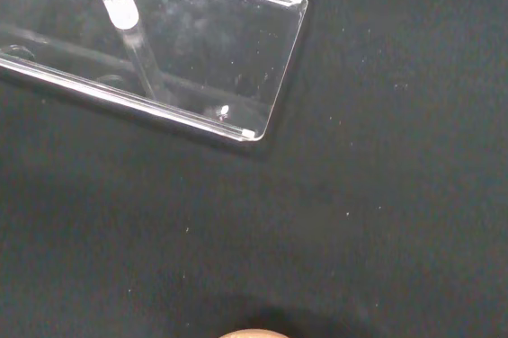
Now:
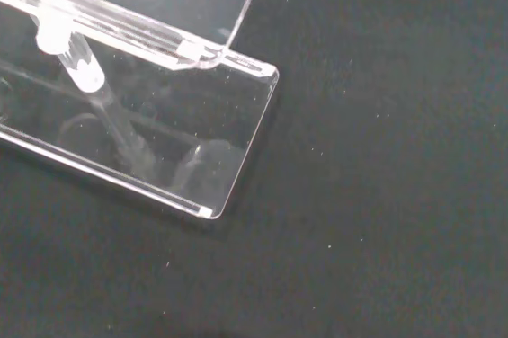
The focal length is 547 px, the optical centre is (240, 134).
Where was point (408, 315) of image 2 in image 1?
[429, 281]
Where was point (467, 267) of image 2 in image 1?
[489, 234]
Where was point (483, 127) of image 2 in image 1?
[505, 96]
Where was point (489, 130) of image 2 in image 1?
out of view
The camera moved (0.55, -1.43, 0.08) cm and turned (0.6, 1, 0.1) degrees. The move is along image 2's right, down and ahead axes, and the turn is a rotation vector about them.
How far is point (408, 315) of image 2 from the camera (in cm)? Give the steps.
In image 1: (429, 281)
Lens distortion: small
Without the rotation = (429, 281) rotated by (-0.6, -1, -0.1) degrees = (419, 286)
Shift in y = 286 - 315 = -29 px
Pixels from centre = 286 - 134 = 152 px
Depth = (focal length * move down - pixels from centre * move ahead) / shift = (547 * (-1.43) - 152 * 0.08) / (-29) = (-782.21 - 12.16) / (-29) = -794.37 / (-29) = 27.4 cm
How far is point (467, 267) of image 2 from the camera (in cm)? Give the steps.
In image 1: (489, 234)
Lens distortion: small
Without the rotation = (489, 234) rotated by (-0.6, -1, -0.1) degrees = (478, 239)
Shift in y = 239 - 267 = -28 px
Pixels from centre = 239 - 134 = 105 px
Depth = (focal length * move down - pixels from centre * move ahead) / shift = (547 * (-1.43) - 105 * 0.08) / (-28) = (-782.21 - 8.4) / (-28) = -790.61 / (-28) = 28.2 cm
